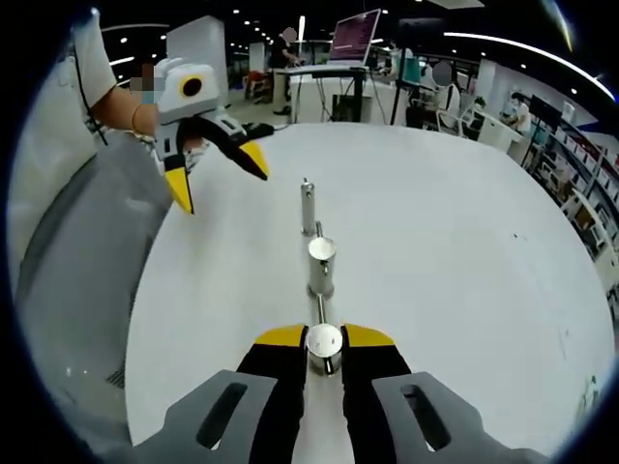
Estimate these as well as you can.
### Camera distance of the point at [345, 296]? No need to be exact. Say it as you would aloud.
Eighteen centimetres.

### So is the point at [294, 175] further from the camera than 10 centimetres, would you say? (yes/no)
Yes.

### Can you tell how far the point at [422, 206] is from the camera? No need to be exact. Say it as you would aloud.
Twenty-eight centimetres.

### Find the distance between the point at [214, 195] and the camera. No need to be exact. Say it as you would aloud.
Twenty-nine centimetres.

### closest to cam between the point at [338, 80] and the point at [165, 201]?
The point at [165, 201].

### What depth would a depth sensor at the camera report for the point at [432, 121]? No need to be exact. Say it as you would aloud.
One hundred seventy-six centimetres.

